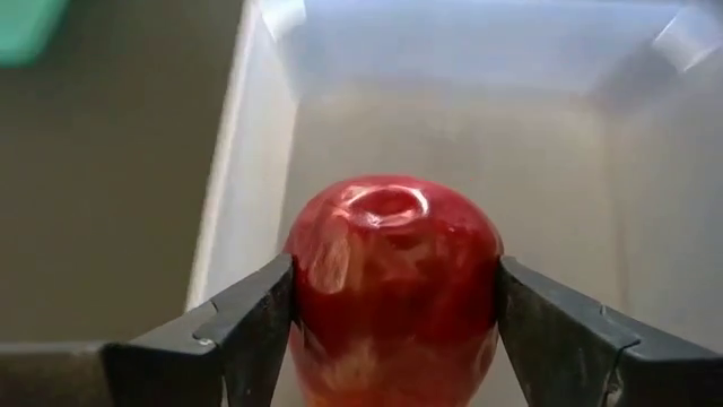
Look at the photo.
The surface at (690, 29) is less than 0.09 metres from camera, true? Reply YES or NO. Answer: NO.
If you stretched a string from the apple seen at (389, 271) straight to the surface at (105, 127), how long would it be? Answer: Looks like 0.191 metres.
Checking: how far is the apple seen at (389, 271) from my camera right now? Answer: The camera is 0.089 metres from the apple seen at (389, 271).
Determine whether the surface at (682, 337) is positioned at a distance of less than 0.06 metres from the camera. Reply YES or NO. Answer: NO.
Which of these two is further from the camera: the surface at (364, 293), the surface at (105, 127)? Answer: The surface at (105, 127).
